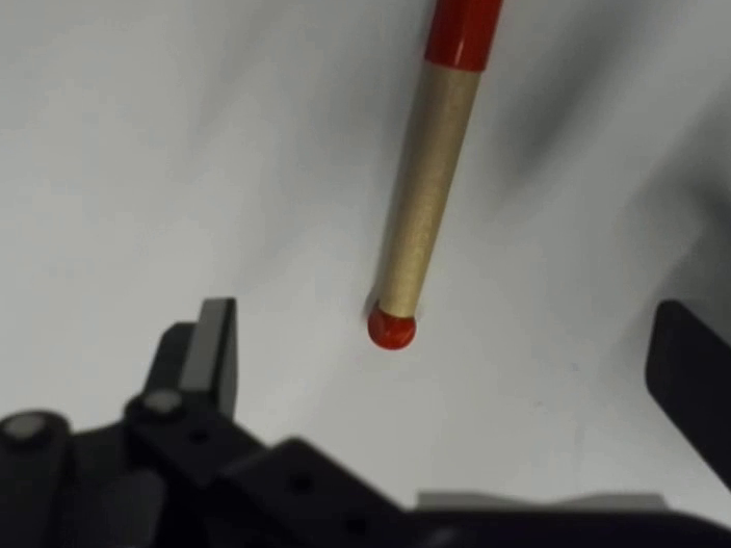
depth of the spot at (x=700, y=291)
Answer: 0.243 m
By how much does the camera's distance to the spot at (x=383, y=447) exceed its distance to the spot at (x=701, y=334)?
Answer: 0.111 m
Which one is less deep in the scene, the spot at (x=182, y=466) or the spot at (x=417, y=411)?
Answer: the spot at (x=182, y=466)
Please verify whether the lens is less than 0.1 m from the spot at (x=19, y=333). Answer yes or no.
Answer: no
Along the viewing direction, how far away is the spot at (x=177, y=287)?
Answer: 0.237 m
